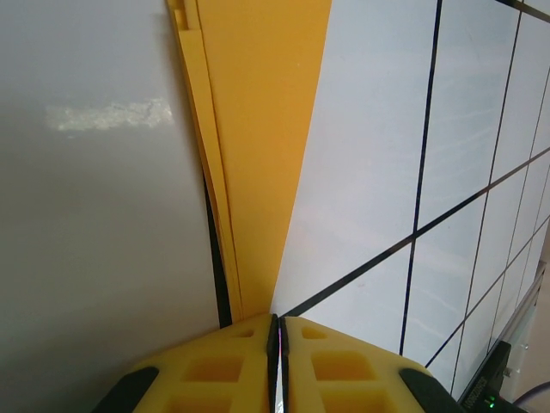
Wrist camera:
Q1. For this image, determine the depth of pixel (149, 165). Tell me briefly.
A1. Roughly 6.2 cm.

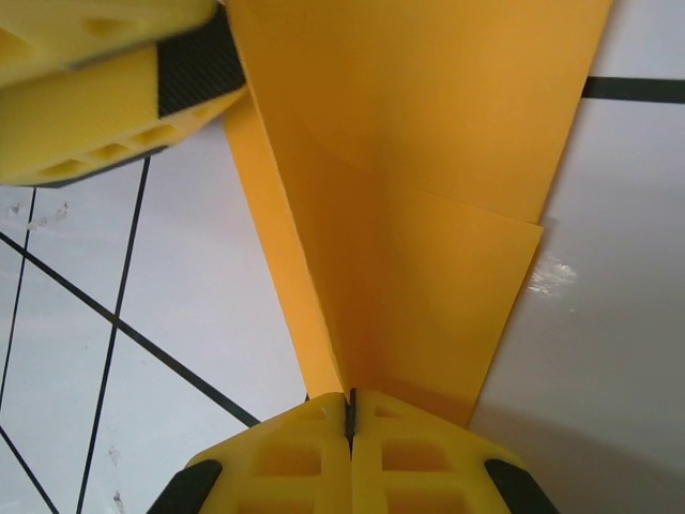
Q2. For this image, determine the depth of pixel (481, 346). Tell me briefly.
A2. Roughly 8.7 cm.

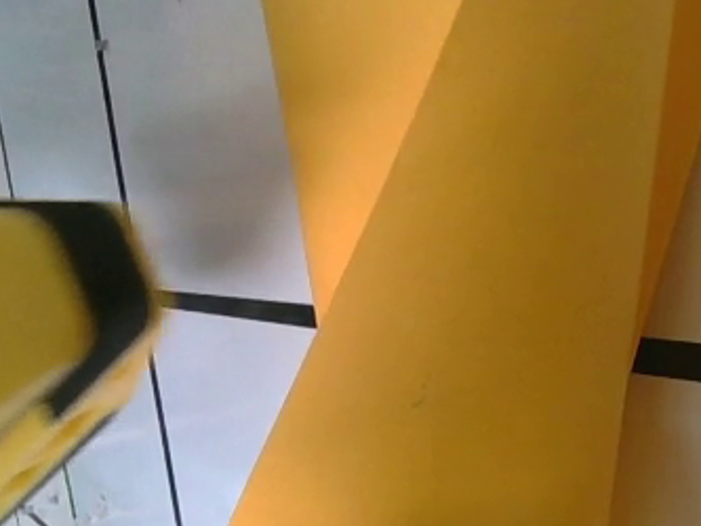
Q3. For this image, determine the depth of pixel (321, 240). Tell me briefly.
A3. Roughly 12.7 cm.

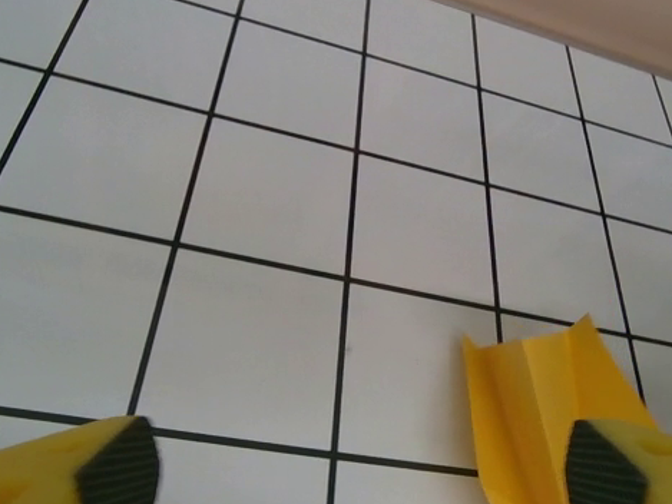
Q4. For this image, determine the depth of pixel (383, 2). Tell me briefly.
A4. Roughly 47.9 cm.

